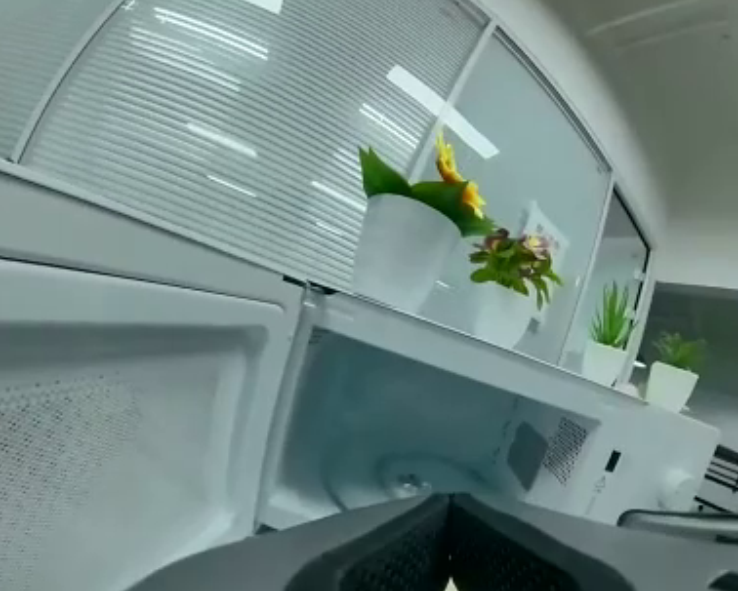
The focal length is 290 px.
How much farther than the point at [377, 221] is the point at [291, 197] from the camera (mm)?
561 mm.
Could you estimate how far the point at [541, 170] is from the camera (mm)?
1178 mm.
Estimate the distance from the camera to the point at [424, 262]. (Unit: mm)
282 mm.
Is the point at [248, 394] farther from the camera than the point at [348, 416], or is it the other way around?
The point at [348, 416].
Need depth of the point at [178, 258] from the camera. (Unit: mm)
121 mm.
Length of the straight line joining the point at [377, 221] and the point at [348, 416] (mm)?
340 mm.
